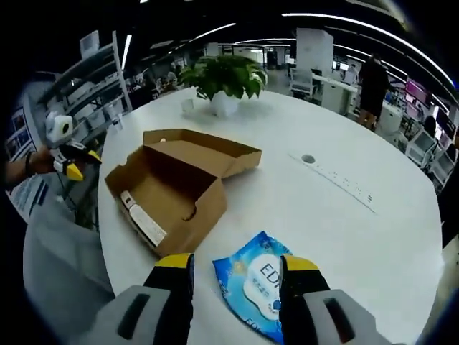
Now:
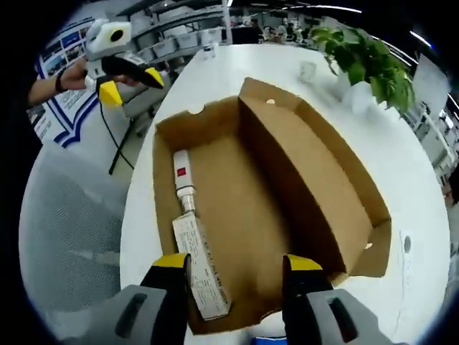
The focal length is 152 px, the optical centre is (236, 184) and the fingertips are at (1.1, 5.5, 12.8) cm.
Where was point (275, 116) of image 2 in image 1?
[169, 146]
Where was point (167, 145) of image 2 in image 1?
[114, 192]
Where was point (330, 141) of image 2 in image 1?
[207, 143]
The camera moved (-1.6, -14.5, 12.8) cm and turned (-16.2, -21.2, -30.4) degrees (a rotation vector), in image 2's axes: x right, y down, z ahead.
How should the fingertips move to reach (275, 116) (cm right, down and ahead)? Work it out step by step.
In image 1: (169, 146)
Lens distortion: too large to triangulate
Depth ~ 23.0 cm
Right of the camera ~ 6.6 cm
Down from the camera ~ -11.5 cm
Offset = (right, down, depth) - fingertips = (6.6, -11.5, 23.0) - (1.1, 5.5, 12.8) = (5.5, -17.0, 10.2) cm
Between the fingers? no
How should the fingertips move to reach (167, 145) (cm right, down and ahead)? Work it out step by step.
In image 1: (114, 192)
Lens distortion: too large to triangulate
Depth ~ 25.2 cm
Right of the camera ~ -12.6 cm
Down from the camera ~ -7.2 cm
Offset = (right, down, depth) - fingertips = (-12.6, -7.2, 25.2) - (1.1, 5.5, 12.8) = (-13.7, -12.7, 12.4) cm
Between the fingers? no
